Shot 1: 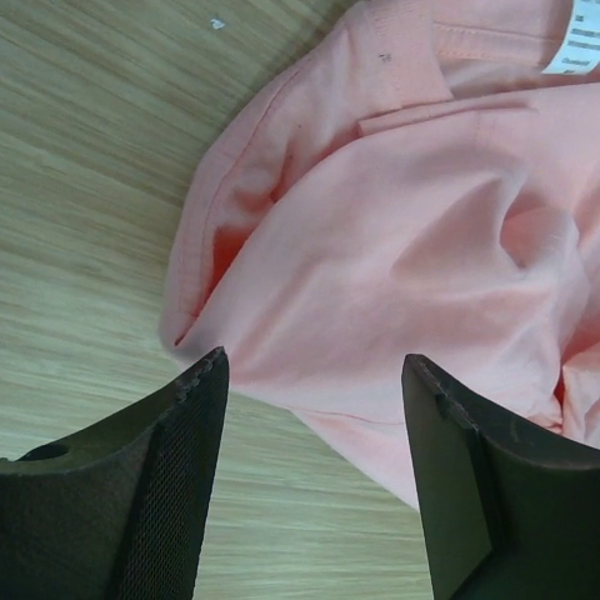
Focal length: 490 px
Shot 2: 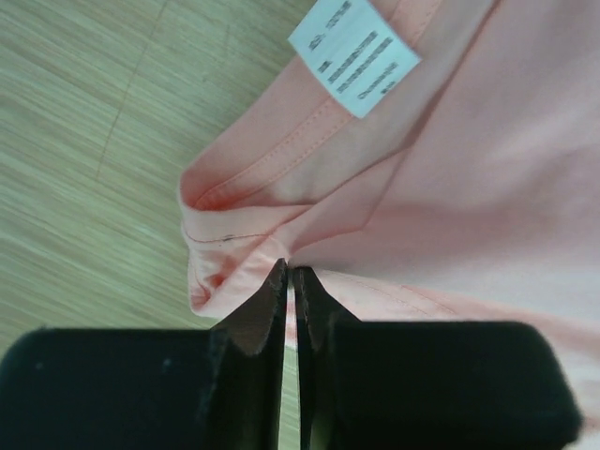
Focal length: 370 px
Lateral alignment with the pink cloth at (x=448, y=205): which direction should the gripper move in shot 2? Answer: right
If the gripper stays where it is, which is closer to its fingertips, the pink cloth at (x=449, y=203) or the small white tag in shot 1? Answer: the pink cloth
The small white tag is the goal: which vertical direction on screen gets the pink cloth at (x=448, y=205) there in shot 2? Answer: up
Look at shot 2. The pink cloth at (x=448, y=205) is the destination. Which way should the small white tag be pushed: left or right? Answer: right
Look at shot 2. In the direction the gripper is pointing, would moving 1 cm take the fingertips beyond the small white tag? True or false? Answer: false
